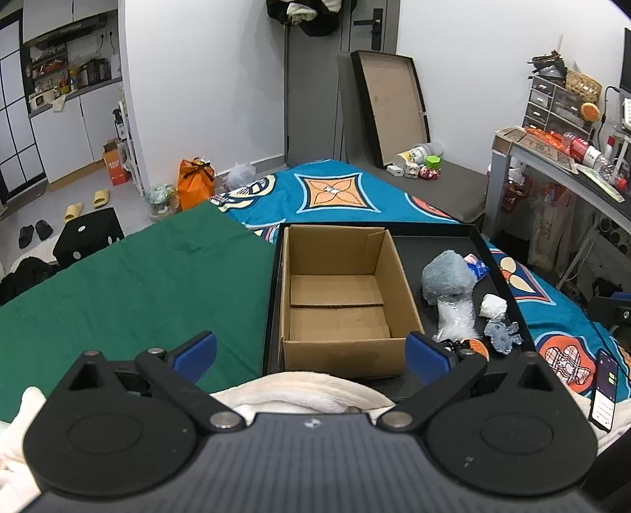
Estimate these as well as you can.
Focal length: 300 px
Please give distance of the spot at (515, 333) from the spot at (120, 242). Give it in inches. Round it. Answer in JSON. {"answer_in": 31}
How far does the spot at (352, 144) lie from the point of view of this shot? Give it in inches. Round it. Answer in JSON. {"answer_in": 35}
Give me the range from the camera to the spot at (503, 429). Give it in inches. Round it. Answer in JSON. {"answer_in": 2}
Depth to the spot at (69, 169), please. Give it in inches. Round it. Answer in JSON. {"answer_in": 69}
For this photo, is the spot at (120, 242) or the spot at (515, 333) closer to the camera? Answer in JSON. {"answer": "spot at (515, 333)"}
Distance of the spot at (557, 177) from the lens? Give it in inches. Round it. Answer in JSON. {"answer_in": 16}
Tell me the distance from the camera to the spot at (396, 219). Give it in inches. Round it. Answer in JSON. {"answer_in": 24}
Compute the norm of the vector from the spot at (396, 219) to the spot at (557, 177). Give it in inches. Round it. Answer in JSON. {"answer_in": 15}
